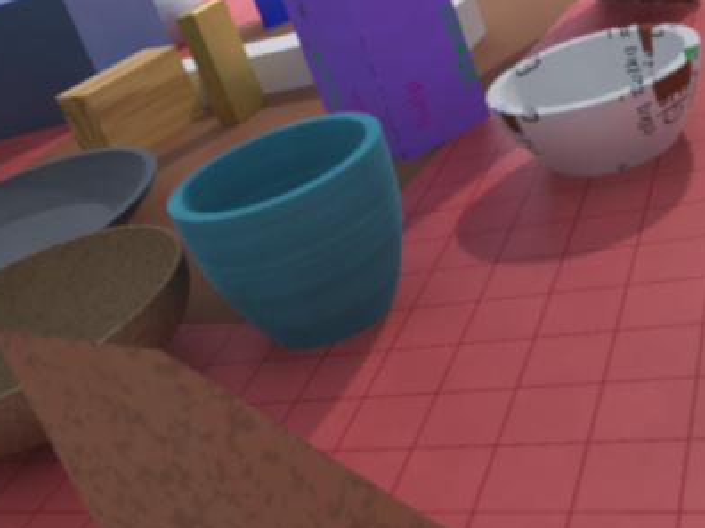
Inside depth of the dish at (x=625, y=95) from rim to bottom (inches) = 1
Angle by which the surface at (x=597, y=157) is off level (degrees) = 59
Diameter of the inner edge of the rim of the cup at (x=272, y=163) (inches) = 2
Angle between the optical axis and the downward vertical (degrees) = 65
